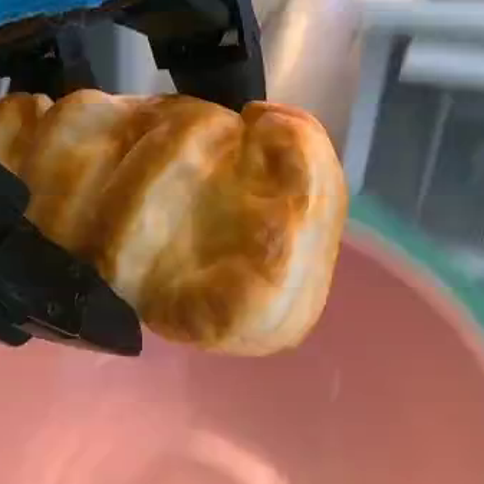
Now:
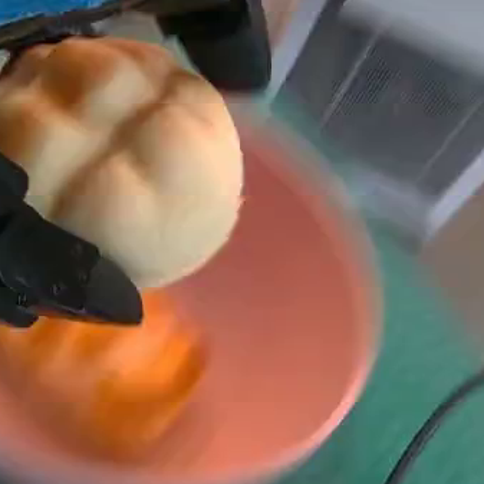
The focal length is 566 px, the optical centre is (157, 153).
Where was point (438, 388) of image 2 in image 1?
out of view
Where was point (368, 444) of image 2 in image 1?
out of view
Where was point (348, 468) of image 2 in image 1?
out of view
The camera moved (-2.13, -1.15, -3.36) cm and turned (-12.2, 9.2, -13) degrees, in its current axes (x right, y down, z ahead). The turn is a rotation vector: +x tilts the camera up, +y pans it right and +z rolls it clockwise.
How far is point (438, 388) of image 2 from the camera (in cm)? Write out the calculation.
Match in image 1: out of view, so can't triangulate
Depth ≈ 31.7 cm
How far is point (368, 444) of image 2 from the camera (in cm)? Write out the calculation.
Match in image 1: out of view, so can't triangulate
Depth ≈ 27.8 cm
